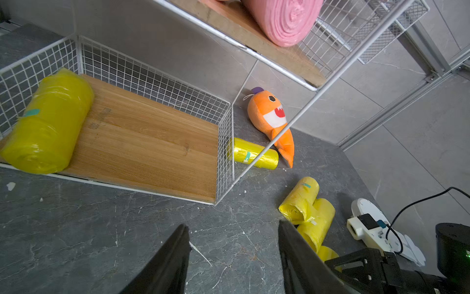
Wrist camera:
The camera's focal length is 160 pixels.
### depth of the outermost pink roll at 286,18
(Unit: m)
Approx. 0.128m.

### Looking at the image, is the yellow roll at 296,207 situated on the gripper's left or right?
Right.

### On which side, left or right, of the fingers is the outermost pink roll at 286,18?
Right.

### What's the camera depth reading for the yellow roll at 296,207? (Unit: m)
Approx. 0.339m.

